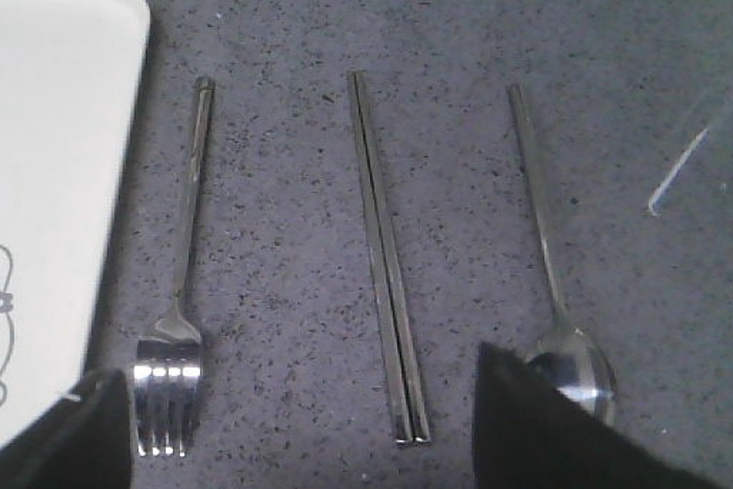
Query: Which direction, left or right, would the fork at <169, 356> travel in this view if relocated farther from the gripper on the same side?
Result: left
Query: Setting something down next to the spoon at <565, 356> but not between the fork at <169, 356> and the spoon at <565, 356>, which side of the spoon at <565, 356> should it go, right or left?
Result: right
